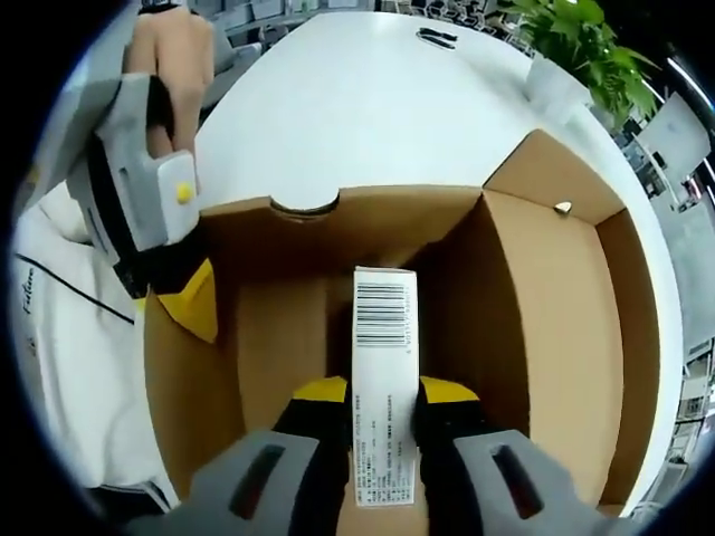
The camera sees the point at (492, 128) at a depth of 26.5 cm.
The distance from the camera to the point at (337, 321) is 15.9 cm.
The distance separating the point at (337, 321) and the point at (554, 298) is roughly 13.3 cm.
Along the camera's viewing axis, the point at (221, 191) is 19.2 cm out.
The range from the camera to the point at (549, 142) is 7.0 cm.
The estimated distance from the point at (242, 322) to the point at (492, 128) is 37.9 cm.
